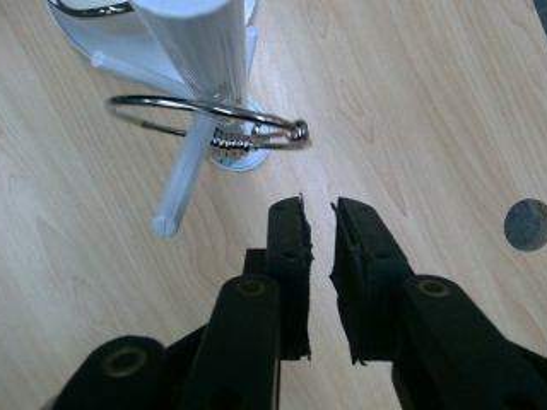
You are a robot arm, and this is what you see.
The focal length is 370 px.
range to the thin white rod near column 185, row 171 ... 10.9 cm.
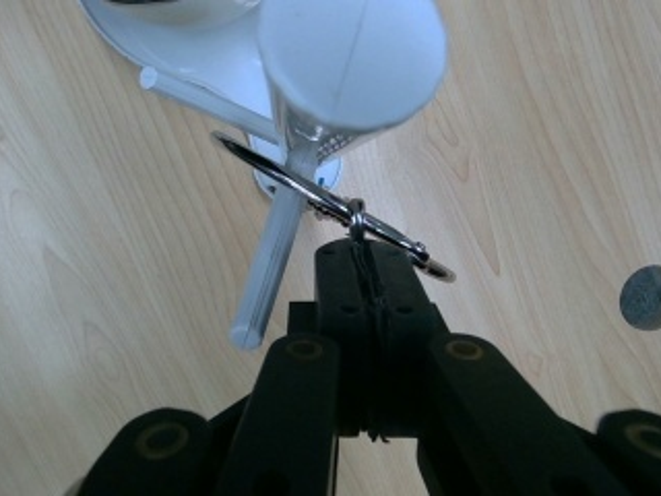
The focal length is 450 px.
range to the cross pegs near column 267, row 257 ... 9.0 cm.
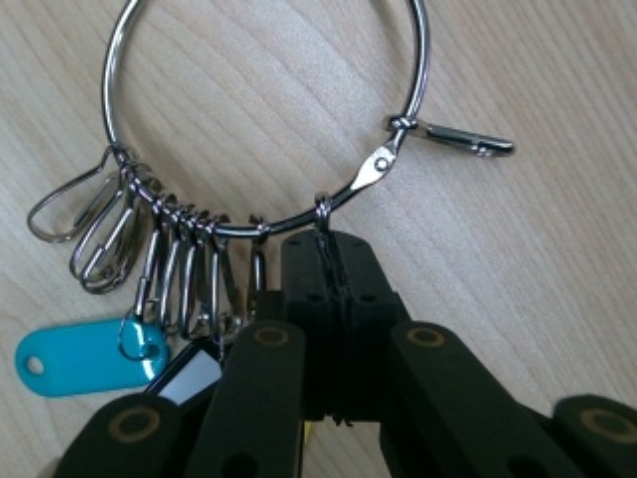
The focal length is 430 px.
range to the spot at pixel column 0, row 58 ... 11.5 cm.
